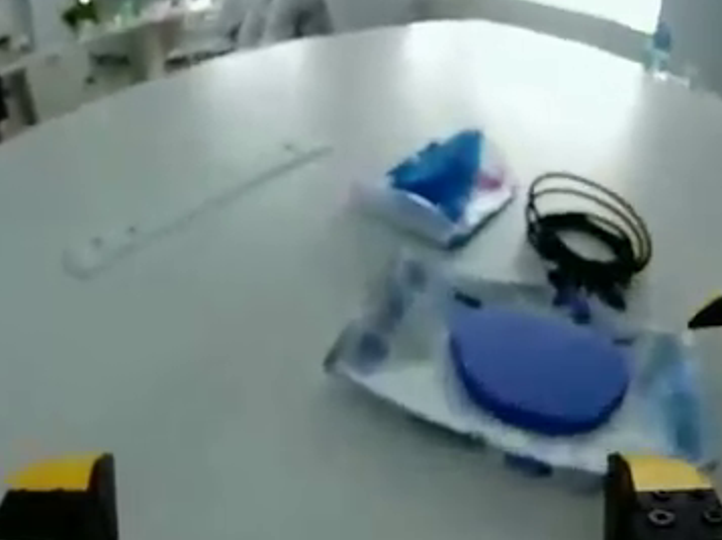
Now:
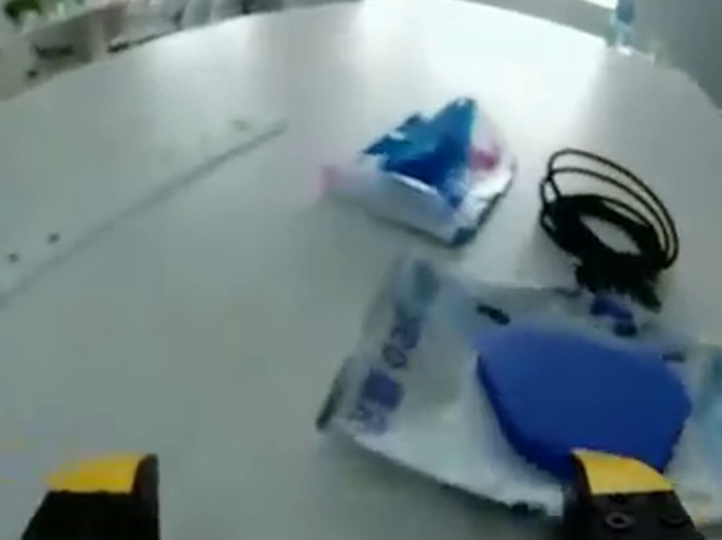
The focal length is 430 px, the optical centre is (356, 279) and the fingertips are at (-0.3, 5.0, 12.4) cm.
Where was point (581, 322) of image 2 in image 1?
[544, 311]
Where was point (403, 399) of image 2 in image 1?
[389, 354]
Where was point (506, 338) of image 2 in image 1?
[475, 319]
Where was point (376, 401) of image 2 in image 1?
[368, 354]
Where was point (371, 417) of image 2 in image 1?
[364, 365]
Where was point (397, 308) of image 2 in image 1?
[390, 292]
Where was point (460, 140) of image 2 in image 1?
[467, 164]
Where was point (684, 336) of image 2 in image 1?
[637, 325]
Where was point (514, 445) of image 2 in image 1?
[474, 396]
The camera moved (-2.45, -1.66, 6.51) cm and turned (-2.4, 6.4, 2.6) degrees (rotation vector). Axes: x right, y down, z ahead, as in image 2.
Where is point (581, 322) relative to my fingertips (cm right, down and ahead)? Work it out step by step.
In image 1: (544, 311)
Lens distortion: too large to triangulate
Depth ≈ 19.7 cm
Right of the camera ≈ 11.5 cm
Down from the camera ≈ 2.2 cm
Offset = (right, down, depth) - fingertips = (11.5, 2.2, 19.7) - (-0.3, 5.0, 12.4) = (11.8, -2.8, 7.3) cm
Would closing now pinch that exact spot? no
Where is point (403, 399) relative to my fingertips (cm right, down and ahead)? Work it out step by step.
In image 1: (389, 354)
Lens distortion: small
Without the rotation = (389, 354) rotated by (2.4, -6.4, -2.6) degrees = (344, 335)
Parallax in y = 335 - 399 = -64 px
Pixels from centre = 335 - 279 = 56 px
Depth = (focal length * move down - pixels from centre * move ahead) / parallax = (430 * (-1.66) - 56 * 6.51) / (-64) = (-713.8 - 364.56) / (-64) = -1078.36 / (-64) = 16.8 cm
Right of the camera ≈ 1.9 cm
Down from the camera ≈ 4.9 cm
Offset = (right, down, depth) - fingertips = (1.9, 4.9, 16.8) - (-0.3, 5.0, 12.4) = (2.2, -0.1, 4.4) cm
Would closing now pinch that exact spot? no
